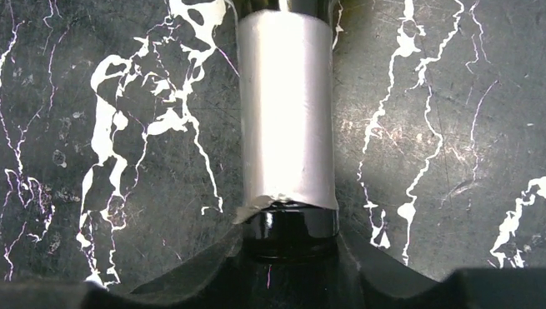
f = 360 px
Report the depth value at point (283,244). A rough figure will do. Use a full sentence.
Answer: Point (283,244) appears at a camera distance of 0.11 m.
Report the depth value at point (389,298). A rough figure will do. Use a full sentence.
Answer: Point (389,298) appears at a camera distance of 0.07 m.
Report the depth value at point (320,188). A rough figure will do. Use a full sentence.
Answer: Point (320,188) appears at a camera distance of 0.11 m.
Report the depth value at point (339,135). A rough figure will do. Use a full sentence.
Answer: Point (339,135) appears at a camera distance of 0.15 m.
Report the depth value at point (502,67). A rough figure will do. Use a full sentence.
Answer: Point (502,67) appears at a camera distance of 0.14 m.
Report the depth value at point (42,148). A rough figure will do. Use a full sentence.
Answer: Point (42,148) appears at a camera distance of 0.18 m.
